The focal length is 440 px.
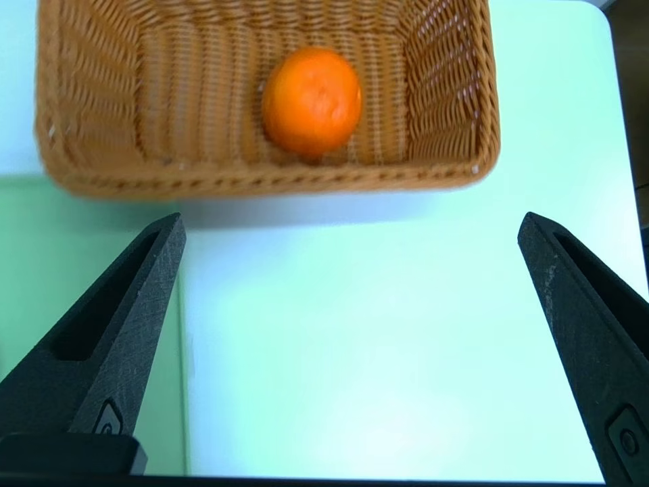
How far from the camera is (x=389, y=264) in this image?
0.365m

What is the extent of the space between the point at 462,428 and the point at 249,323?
7.50 inches

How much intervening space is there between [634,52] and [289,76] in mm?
1504

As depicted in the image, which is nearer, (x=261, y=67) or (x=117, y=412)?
(x=117, y=412)

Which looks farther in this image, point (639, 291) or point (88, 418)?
point (639, 291)

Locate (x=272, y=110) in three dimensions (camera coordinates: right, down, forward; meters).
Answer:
(-0.035, -0.090, 0.297)

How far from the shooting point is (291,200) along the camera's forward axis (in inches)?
14.22

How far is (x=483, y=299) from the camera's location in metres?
0.372

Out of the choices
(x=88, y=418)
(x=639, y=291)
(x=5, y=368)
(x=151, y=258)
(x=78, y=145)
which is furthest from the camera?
(x=639, y=291)

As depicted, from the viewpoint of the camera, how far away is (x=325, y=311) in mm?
352

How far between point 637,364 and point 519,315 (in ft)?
1.061

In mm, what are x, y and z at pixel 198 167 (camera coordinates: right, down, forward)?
(-98, -59, 337)

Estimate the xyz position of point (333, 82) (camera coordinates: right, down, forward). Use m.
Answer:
(0.006, -0.107, 0.290)

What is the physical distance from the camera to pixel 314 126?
0.291 m

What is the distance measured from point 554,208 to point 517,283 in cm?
7.8

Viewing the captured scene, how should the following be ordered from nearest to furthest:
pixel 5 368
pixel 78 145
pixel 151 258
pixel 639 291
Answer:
pixel 151 258
pixel 78 145
pixel 5 368
pixel 639 291

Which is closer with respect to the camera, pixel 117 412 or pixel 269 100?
pixel 117 412

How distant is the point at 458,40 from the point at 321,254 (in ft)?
0.622

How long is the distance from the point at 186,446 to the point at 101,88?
267 mm

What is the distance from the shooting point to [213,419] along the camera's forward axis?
12.97 inches

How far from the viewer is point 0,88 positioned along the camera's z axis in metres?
0.342

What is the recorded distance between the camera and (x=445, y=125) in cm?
33.0

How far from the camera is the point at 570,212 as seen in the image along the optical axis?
395mm
